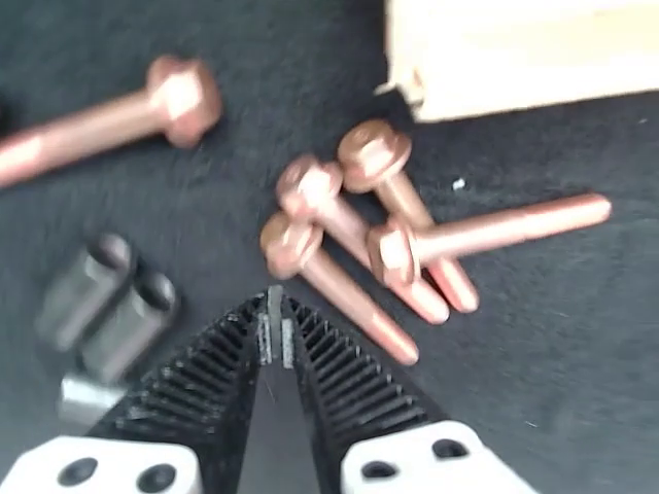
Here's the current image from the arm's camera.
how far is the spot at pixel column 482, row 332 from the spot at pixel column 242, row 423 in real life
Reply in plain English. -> ~0.09 m
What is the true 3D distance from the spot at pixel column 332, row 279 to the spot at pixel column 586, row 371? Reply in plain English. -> I'd say 0.10 m.
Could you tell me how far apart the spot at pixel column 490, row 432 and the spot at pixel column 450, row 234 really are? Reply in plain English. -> Roughly 0.09 m.
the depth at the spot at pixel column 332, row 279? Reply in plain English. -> Roughly 0.14 m.
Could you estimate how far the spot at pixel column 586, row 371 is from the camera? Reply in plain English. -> That's 0.16 m.
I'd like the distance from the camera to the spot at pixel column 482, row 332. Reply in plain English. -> Estimated at 0.16 m.
